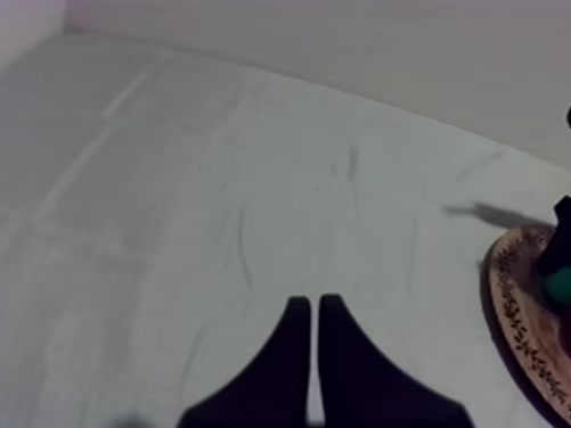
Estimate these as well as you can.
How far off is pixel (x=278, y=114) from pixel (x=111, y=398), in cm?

Roughly 40.8 cm.

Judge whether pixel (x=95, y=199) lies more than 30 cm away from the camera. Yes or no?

Yes

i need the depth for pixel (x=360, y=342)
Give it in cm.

I'd estimate 9.7 cm.

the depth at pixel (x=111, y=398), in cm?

Roughly 25.9 cm from the viewpoint.

